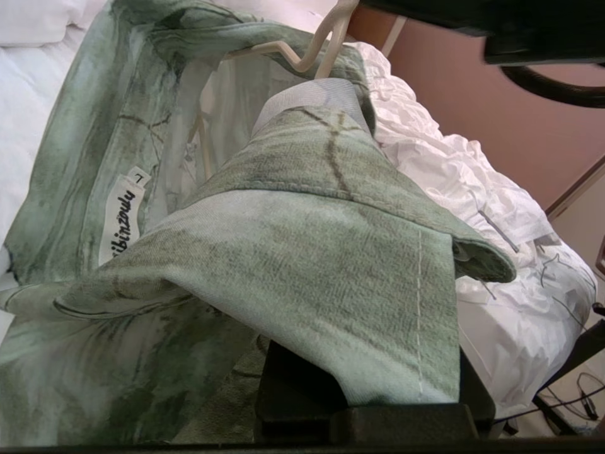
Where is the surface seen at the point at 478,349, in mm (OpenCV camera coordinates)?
(434, 303, 995)

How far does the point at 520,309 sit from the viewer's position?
39.20 inches

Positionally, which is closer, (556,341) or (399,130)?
(556,341)

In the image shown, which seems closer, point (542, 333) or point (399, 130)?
point (542, 333)

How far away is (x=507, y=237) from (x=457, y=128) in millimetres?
1458

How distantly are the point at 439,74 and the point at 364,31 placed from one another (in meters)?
0.511

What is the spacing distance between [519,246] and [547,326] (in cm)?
25.0

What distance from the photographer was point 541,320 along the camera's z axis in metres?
1.005

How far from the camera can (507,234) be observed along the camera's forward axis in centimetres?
118.1

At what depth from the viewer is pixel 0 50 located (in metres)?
0.711

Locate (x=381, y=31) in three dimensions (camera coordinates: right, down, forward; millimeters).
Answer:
(453, -1124, 2348)

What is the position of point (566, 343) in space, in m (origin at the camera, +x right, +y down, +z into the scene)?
(0.678, 0.300, 1.034)

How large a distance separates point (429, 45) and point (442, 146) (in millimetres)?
1561

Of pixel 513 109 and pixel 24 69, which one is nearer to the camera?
pixel 24 69

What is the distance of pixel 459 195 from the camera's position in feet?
3.566

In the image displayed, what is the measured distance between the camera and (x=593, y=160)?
2.192 m

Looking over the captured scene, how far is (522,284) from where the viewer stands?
1047mm

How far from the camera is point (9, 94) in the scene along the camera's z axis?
63.8cm

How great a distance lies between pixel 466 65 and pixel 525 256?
1.579m

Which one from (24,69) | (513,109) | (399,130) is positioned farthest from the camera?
(513,109)

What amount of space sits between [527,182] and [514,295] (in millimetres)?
1591

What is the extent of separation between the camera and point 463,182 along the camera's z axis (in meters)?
1.120

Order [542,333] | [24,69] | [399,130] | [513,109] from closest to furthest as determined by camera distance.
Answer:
1. [24,69]
2. [542,333]
3. [399,130]
4. [513,109]
